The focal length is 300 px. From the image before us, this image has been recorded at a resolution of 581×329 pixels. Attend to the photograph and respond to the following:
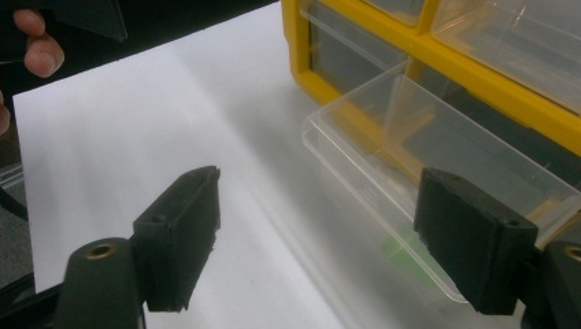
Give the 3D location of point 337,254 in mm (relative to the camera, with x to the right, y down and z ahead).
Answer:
(36, 68, 226)

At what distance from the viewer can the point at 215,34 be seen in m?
0.412

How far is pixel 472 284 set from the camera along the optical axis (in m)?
0.073

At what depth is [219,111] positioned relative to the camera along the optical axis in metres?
0.325

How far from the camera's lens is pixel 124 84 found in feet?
1.186

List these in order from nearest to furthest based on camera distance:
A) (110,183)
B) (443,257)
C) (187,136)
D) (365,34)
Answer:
(443,257), (365,34), (110,183), (187,136)

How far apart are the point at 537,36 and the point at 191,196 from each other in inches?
6.59

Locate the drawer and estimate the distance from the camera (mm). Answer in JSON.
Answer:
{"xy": [388, 165], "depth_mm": 267}

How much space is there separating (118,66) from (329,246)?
1.149 feet

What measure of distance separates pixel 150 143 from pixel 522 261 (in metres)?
0.310

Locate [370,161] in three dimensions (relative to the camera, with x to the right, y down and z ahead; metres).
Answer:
(0.074, -0.003, 0.273)

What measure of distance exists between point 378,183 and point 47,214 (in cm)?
28.6

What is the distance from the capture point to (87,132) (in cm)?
31.8

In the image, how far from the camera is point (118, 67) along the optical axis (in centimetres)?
38.1

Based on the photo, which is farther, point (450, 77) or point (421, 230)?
point (450, 77)

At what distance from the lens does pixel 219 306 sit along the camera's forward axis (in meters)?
0.210

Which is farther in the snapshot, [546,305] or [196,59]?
[196,59]

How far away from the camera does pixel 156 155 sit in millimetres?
294
